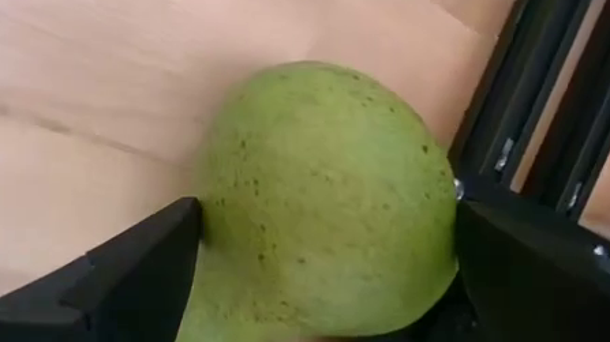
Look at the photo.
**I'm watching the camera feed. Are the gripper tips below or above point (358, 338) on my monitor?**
above

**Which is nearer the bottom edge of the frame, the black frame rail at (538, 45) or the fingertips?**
the fingertips

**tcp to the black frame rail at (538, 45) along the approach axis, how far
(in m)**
0.090 meters

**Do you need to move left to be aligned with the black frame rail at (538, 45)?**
no

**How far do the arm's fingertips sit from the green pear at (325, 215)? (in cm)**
1.8 centimeters

